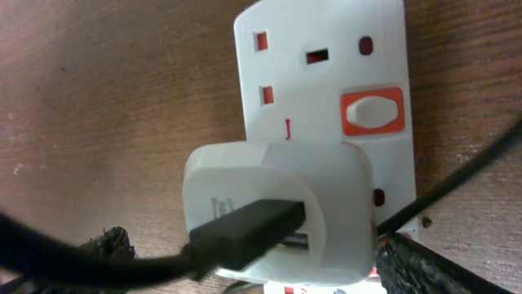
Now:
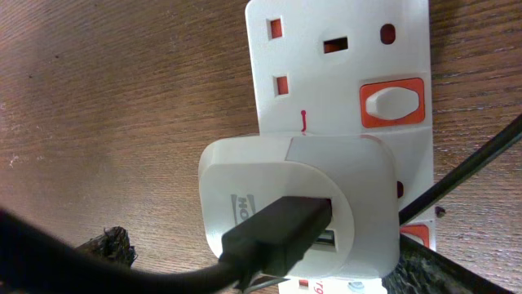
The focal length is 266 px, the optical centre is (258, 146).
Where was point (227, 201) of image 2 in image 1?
[209, 205]
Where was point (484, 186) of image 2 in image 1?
[468, 196]
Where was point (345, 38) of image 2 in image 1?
[326, 50]
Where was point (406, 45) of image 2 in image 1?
[384, 56]
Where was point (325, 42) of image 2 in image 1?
[307, 54]
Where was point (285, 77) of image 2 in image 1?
[270, 88]
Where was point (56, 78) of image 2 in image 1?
[62, 90]
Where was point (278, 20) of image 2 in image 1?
[264, 33]
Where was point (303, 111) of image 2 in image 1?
[287, 120]
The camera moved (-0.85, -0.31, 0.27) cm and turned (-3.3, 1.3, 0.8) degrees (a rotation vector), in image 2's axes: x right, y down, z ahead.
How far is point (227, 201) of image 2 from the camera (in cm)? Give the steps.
In image 1: (209, 205)
Lens distortion: small
Corrected for the turn = (209, 205) rotated by (3.3, -1.3, -0.8) degrees = (204, 190)
Disparity in x = 204 - 227 = -23 px
Pixels from centre = 204 - 258 = -54 px
Depth = (focal length × move right - pixels from centre × move ahead) / disparity = (266 × (-0.85) - (-54) × 0.27) / (-23) = (-226.1 - (-14.58)) / (-23) = -211.52 / (-23) = 9.2 cm
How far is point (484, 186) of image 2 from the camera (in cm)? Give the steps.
In image 1: (468, 196)
Lens distortion: small
Corrected for the turn = (468, 196) rotated by (3.3, -1.3, -0.8) degrees = (457, 177)
Disparity in x = 457 - 484 = -27 px
Pixels from centre = 457 - 258 = 199 px
Depth = (focal length × move right - pixels from centre × move ahead) / disparity = (266 × (-0.85) - 199 × 0.27) / (-27) = (-226.1 - 53.73) / (-27) = -279.83 / (-27) = 10.4 cm
